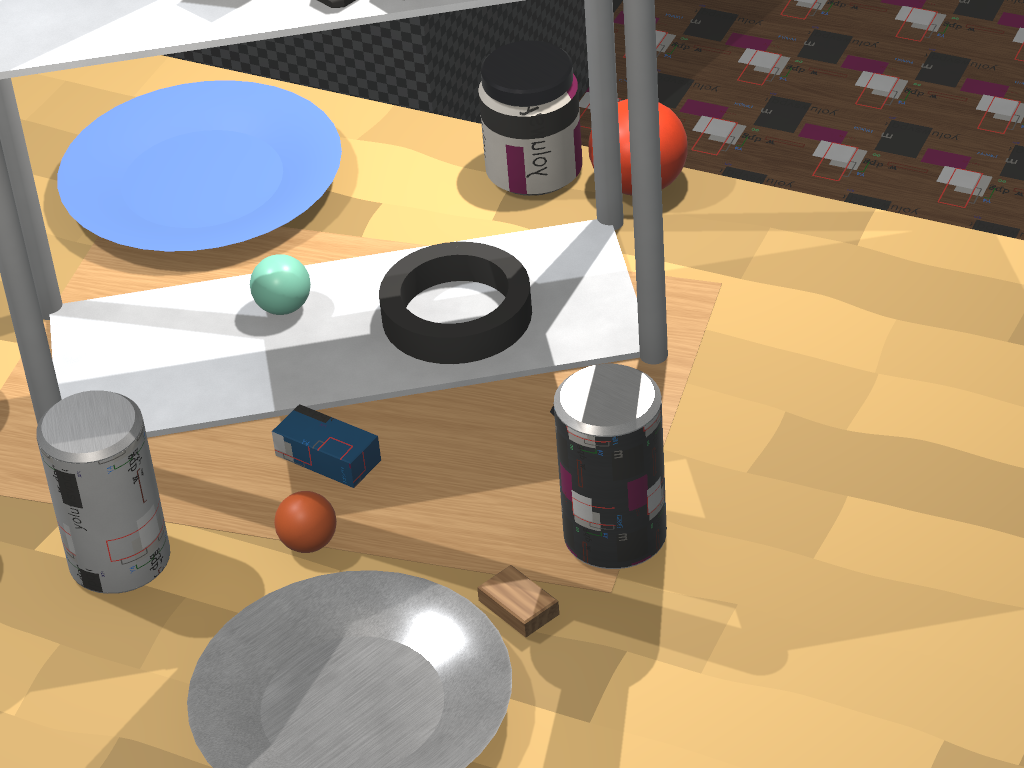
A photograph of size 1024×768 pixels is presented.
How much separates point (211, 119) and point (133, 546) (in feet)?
1.656

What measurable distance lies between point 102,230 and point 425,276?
251mm

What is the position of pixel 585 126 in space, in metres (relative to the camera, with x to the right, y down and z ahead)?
(0.099, -0.348, 3.633)

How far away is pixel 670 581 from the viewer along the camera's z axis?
1.693 m

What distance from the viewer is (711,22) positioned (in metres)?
3.800

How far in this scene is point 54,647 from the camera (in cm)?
168.5

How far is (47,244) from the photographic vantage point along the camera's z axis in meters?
1.895

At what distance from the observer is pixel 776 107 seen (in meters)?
3.636

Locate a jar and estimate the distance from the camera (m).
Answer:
(530, 118), 1.950 m

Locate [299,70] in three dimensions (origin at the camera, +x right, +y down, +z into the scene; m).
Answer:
(-0.259, -0.382, 3.281)

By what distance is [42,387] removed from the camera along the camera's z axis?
5.813 ft

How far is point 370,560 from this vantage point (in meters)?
1.725

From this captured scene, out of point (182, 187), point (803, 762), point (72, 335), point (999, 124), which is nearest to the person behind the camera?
point (803, 762)

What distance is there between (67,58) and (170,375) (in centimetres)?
30.7

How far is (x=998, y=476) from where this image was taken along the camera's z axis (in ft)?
5.723

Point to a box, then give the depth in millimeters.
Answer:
(326, 445), 1774 millimeters

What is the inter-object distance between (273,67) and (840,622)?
179.4 cm

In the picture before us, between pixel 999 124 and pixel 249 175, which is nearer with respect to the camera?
pixel 249 175

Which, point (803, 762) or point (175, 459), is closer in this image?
point (803, 762)
